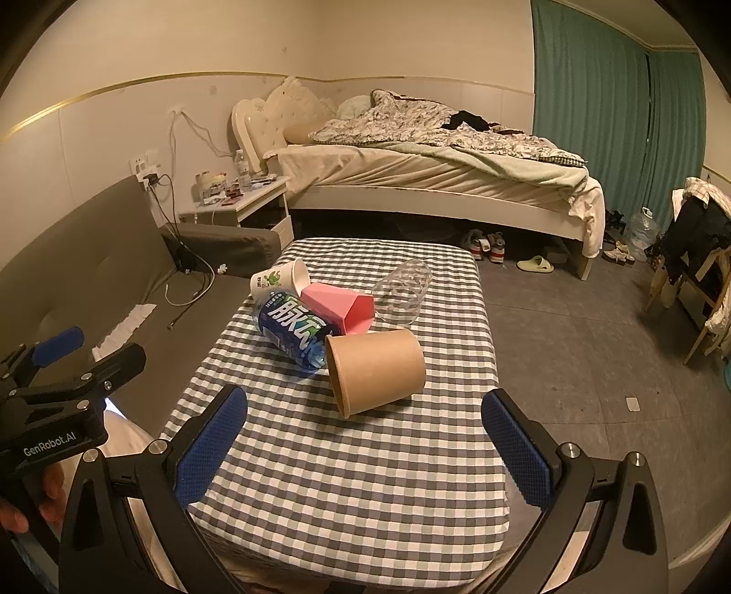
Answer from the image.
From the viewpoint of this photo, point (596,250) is 117 centimeters away.
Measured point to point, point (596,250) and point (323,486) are 172 centimeters apart.
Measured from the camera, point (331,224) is 179 centimeters away.
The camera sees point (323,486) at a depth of 23 centimeters.
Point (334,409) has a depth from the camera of 30 centimeters.
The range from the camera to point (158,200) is 94 centimeters.
